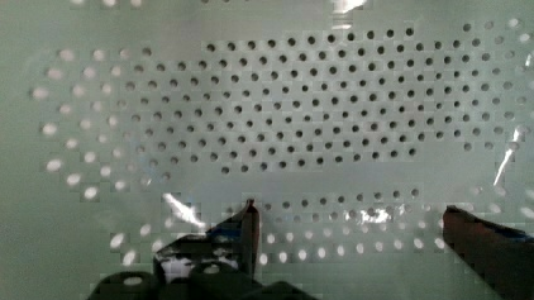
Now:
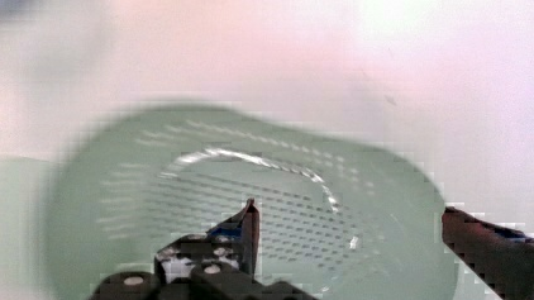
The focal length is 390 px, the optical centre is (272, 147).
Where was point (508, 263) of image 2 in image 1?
on the gripper
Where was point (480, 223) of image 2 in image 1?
on the gripper
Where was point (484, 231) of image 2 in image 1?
on the gripper
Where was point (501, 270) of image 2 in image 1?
on the gripper
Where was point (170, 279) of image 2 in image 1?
on the gripper
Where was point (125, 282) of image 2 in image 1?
on the gripper
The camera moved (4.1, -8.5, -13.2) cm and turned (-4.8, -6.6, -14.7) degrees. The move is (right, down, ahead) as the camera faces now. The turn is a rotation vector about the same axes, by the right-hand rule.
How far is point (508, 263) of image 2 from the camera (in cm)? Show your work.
In image 1: it moves with the camera, so can't triangulate
Depth ≈ 12.6 cm
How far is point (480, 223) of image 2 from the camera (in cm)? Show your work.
In image 1: it moves with the camera, so can't triangulate
Depth ≈ 14.7 cm
